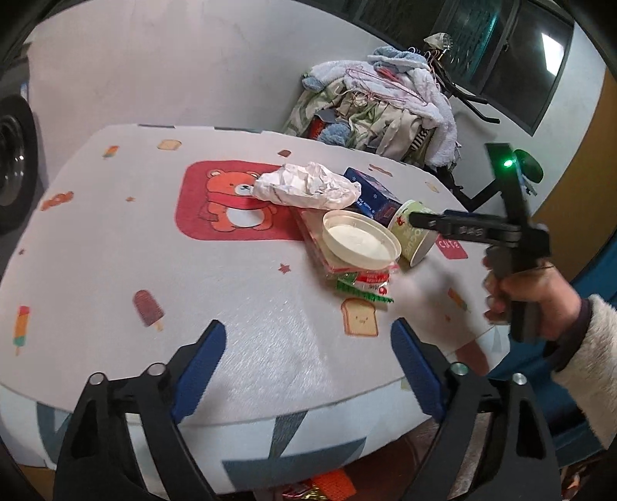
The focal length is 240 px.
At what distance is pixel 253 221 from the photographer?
0.920ft

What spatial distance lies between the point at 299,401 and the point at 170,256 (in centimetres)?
18.1

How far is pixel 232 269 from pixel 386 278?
0.172 metres

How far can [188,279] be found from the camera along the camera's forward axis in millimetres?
202

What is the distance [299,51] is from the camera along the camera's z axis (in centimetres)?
83.3

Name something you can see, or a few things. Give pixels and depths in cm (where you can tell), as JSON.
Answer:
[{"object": "fleecy cream sleeve", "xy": [594, 366]}, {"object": "table", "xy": [116, 238], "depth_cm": 19.7}]

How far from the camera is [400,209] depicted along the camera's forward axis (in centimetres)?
29.6

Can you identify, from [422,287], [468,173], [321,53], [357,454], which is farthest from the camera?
[468,173]

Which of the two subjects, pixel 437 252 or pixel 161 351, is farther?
pixel 437 252

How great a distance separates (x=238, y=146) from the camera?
40.4 centimetres

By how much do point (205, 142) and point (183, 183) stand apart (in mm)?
152

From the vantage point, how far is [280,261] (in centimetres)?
25.2

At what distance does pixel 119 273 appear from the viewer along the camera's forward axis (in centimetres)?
17.6

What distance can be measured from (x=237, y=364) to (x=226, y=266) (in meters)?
0.098

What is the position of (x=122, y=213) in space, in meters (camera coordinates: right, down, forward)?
(-0.222, -0.051, 0.219)

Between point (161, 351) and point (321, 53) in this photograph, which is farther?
point (321, 53)

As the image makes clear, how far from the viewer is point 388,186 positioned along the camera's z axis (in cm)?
47.9

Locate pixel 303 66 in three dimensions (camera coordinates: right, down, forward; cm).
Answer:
(-1.6, -95.1, 91.1)
